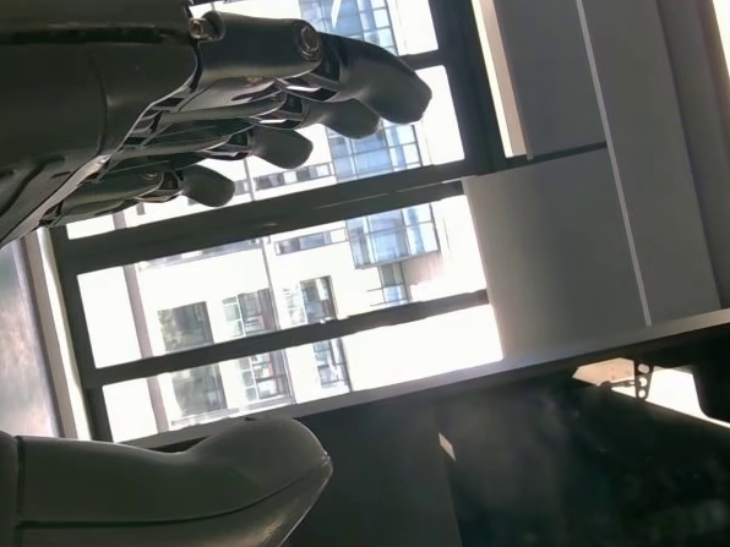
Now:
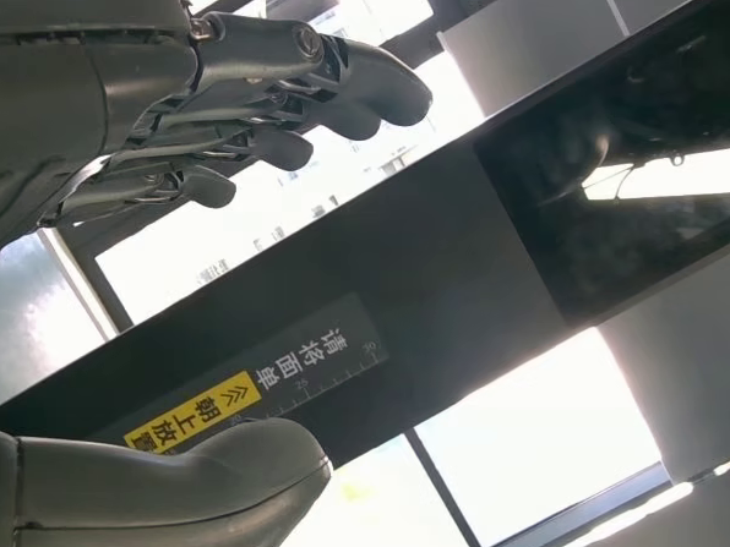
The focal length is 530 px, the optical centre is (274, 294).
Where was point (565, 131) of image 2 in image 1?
[522, 415]
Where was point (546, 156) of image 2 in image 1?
[499, 433]
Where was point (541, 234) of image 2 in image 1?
[475, 505]
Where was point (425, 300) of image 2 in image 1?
[348, 533]
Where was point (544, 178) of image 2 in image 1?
[491, 452]
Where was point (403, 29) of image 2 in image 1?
[433, 163]
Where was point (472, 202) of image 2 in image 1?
[418, 454]
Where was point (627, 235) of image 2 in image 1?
[554, 530]
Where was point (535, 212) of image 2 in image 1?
[475, 482]
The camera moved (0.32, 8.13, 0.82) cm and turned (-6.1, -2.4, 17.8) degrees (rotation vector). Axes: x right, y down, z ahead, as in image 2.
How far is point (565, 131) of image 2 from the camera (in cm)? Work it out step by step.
Match in image 1: (522, 415)
Lens distortion: small
Without the rotation = (522, 415) rotated by (6.1, 2.4, -17.8) degrees = (563, 274)
Shift in y = 274 − 131 = 143 px
Pixels from centre = 274 − 294 = -20 px
Depth = (focal length × move down − pixels from centre × move ahead) / shift = (530 × 8.13 − (-20) × 0.82) / 143 = (4308.9 − (-16.4)) / 143 = 4325.3 / 143 = 30.2 cm
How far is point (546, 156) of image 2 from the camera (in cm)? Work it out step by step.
Match in image 1: (499, 433)
Lens distortion: small
Without the rotation = (499, 433) rotated by (6.1, 2.4, -17.8) degrees = (545, 299)
Shift in y = 299 − 156 = 143 px
Pixels from centre = 299 − 294 = 5 px
Depth = (focal length × move down − pixels from centre × move ahead) / shift = (530 × 8.13 − 5 × 0.82) / 143 = (4308.9 − 4.1) / 143 = 4304.8 / 143 = 30.1 cm
